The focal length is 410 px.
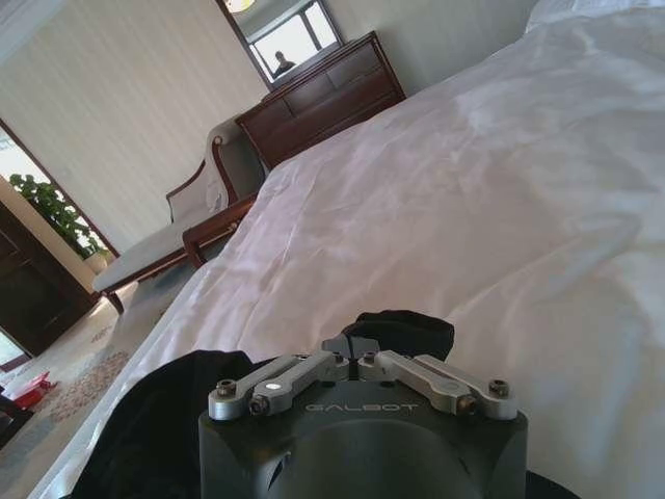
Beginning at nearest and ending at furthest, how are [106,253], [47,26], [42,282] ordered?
1. [47,26]
2. [42,282]
3. [106,253]

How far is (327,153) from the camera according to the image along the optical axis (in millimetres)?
1285

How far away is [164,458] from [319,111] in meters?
2.85

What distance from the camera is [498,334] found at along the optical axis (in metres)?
0.33

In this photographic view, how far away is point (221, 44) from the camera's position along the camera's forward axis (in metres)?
3.17

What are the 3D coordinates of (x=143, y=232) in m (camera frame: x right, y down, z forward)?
(-1.821, -0.192, 4.027)

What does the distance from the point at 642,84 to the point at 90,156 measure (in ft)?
13.59

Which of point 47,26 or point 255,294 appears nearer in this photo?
point 255,294

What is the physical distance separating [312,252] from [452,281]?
29.5 centimetres

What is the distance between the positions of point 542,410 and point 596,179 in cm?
29.4

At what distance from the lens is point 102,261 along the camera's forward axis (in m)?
5.18

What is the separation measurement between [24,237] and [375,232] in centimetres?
471.5

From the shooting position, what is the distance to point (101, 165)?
3.74m

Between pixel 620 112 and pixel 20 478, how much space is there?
107.13 inches

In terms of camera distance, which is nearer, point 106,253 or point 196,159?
point 196,159

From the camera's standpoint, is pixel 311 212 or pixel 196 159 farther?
pixel 196 159

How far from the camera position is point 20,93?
3494 millimetres

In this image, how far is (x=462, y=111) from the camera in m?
0.89

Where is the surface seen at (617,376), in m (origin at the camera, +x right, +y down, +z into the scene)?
(0.186, 0.080, 0.257)

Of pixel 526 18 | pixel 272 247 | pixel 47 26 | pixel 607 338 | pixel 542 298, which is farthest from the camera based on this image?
pixel 47 26

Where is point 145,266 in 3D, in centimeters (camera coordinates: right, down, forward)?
(-150.6, 12.4, 336.8)

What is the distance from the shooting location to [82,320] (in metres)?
4.17

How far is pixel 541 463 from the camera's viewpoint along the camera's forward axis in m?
0.24
